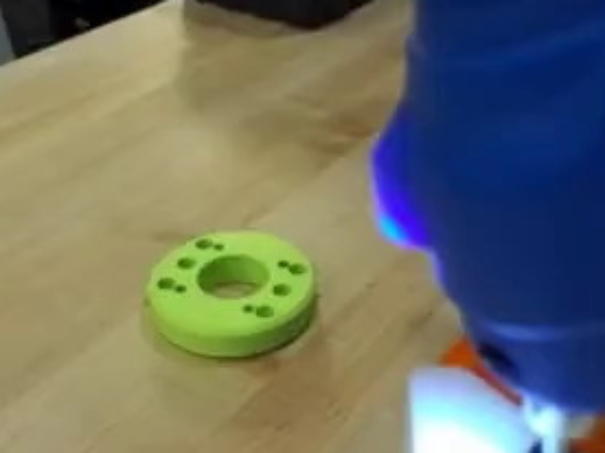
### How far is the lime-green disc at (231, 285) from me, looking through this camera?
approx. 45.1 cm

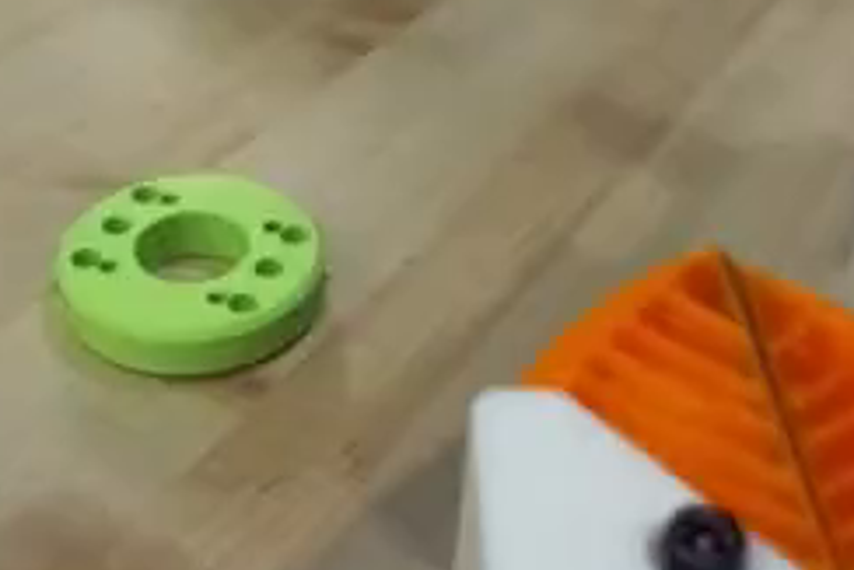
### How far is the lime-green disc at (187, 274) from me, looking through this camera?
approx. 44.7 cm

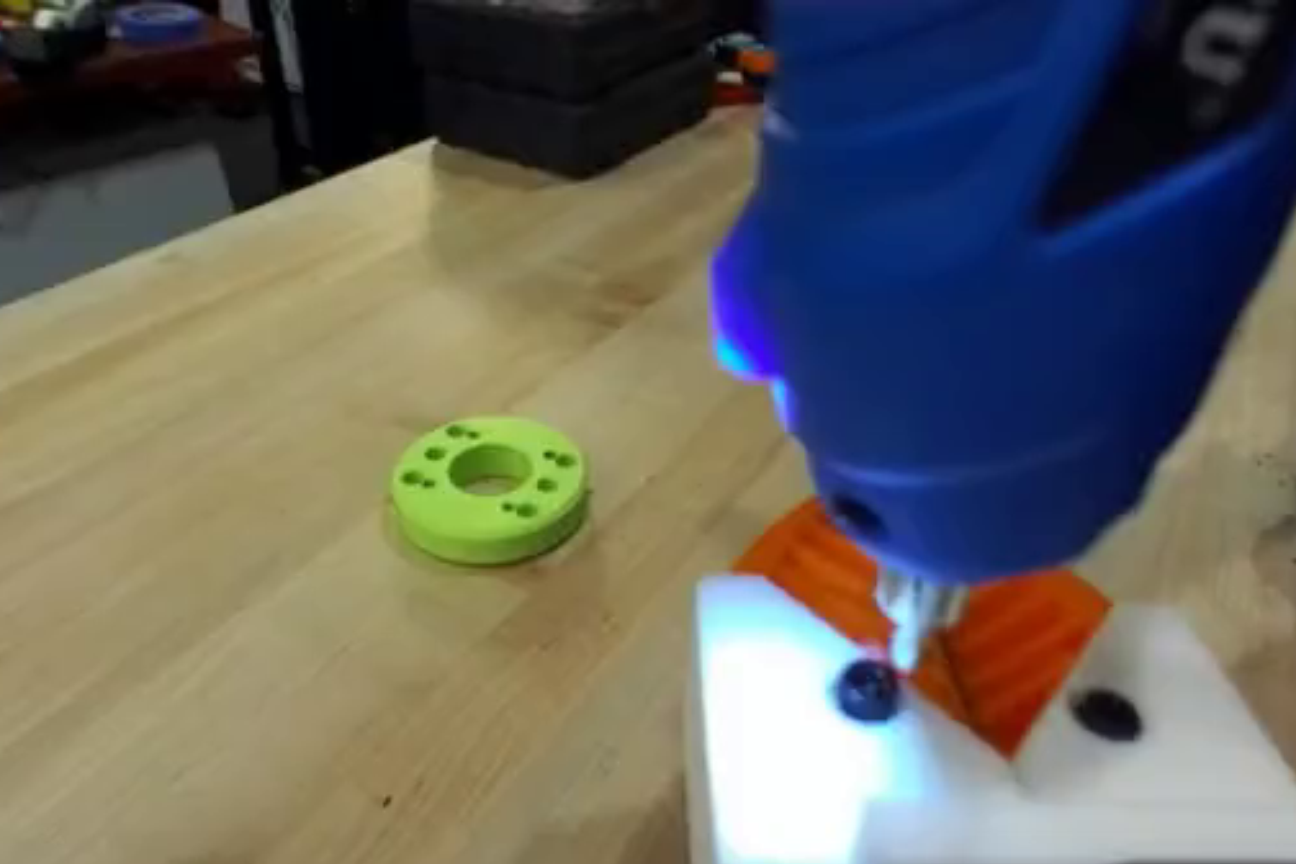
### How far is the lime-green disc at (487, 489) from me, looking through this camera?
approx. 44.7 cm

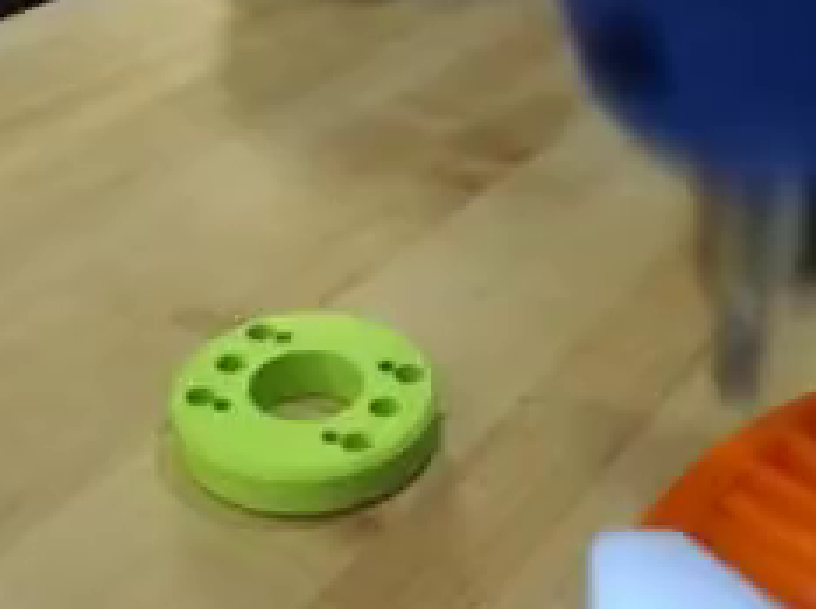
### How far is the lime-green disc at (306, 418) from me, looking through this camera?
approx. 44.4 cm

